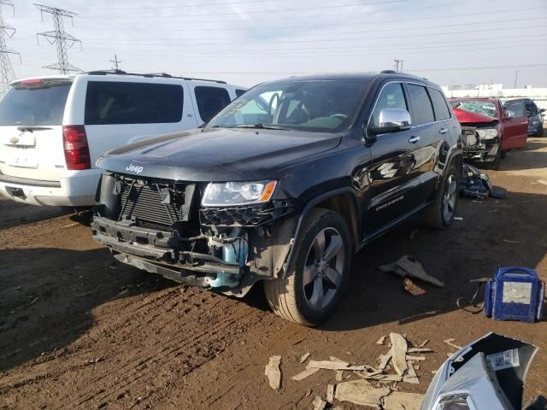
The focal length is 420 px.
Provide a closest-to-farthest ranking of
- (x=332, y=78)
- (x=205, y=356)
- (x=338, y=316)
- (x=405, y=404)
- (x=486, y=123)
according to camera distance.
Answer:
(x=405, y=404) < (x=205, y=356) < (x=338, y=316) < (x=332, y=78) < (x=486, y=123)

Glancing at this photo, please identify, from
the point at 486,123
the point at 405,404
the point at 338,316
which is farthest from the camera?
the point at 486,123

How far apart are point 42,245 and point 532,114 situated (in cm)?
2060

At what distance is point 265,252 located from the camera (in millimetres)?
2777

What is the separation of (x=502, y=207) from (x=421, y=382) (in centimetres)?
579

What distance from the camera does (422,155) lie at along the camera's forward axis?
4820 mm

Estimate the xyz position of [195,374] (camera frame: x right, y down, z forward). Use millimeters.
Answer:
(-513, 1113, 2775)

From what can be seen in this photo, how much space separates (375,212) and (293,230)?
133 cm

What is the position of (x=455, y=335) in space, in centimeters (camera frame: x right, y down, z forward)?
(141, 101, 328)

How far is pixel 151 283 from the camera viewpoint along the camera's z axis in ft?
13.5

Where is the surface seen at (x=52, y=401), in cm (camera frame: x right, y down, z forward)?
(-132, 117, 252)

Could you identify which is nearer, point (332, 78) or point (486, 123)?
point (332, 78)

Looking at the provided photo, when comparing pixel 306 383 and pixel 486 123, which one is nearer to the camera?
pixel 306 383

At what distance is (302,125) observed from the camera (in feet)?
12.6

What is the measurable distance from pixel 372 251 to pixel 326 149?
218cm

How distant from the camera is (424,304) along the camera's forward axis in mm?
3773

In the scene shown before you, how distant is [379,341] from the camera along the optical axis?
10.4 feet

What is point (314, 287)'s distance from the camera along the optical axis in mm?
3283

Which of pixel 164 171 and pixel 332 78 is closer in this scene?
pixel 164 171

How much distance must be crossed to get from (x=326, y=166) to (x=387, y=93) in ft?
5.11

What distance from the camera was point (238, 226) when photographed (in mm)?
2699

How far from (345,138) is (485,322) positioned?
6.22 feet

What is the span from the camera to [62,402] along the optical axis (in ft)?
8.23
